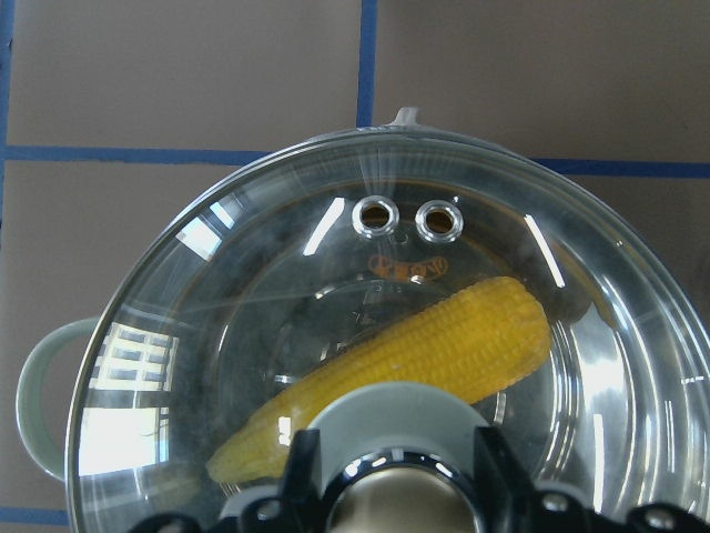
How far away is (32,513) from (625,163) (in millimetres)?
443

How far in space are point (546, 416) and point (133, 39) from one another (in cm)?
34.0

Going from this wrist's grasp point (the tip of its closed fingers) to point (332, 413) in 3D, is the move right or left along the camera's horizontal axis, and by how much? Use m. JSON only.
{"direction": "left", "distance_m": 0.020}

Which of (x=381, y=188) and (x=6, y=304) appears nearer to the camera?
(x=381, y=188)

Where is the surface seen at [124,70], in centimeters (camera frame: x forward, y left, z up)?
(33.7, 15.6, 12.7)

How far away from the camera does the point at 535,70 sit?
32.9 centimetres

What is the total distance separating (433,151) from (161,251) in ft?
0.38

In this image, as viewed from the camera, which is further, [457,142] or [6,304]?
[6,304]

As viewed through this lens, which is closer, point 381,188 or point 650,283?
point 650,283

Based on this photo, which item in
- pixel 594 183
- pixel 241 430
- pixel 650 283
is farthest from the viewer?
pixel 594 183

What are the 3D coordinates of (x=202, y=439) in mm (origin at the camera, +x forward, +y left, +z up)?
(246, 76, -84)

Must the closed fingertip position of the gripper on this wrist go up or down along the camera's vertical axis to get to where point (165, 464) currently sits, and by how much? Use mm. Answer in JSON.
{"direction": "down", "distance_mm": 28}

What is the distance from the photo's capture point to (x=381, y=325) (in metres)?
0.28

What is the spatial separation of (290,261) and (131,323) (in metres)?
0.08

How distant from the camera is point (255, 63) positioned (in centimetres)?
33.5

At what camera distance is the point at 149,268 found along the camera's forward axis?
0.20 metres

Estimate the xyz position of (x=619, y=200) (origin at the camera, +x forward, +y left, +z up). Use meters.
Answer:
(0.325, -0.164, 0.040)

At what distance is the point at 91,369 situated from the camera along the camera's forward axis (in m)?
0.20

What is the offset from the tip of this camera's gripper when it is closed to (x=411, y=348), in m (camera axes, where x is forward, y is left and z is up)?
(0.078, -0.012, 0.021)

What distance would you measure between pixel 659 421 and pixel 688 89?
23.1 cm

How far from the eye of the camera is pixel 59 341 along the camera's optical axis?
0.712 feet

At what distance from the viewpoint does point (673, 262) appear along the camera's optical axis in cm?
32.3

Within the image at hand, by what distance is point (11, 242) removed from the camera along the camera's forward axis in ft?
1.10

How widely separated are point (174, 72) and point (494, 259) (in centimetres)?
23.9

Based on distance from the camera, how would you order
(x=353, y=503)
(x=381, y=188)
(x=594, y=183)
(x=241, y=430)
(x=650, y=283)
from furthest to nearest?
(x=594, y=183) > (x=241, y=430) > (x=381, y=188) > (x=650, y=283) > (x=353, y=503)

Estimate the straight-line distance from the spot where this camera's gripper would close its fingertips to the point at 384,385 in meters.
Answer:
0.02

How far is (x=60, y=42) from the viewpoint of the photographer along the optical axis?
0.34 meters
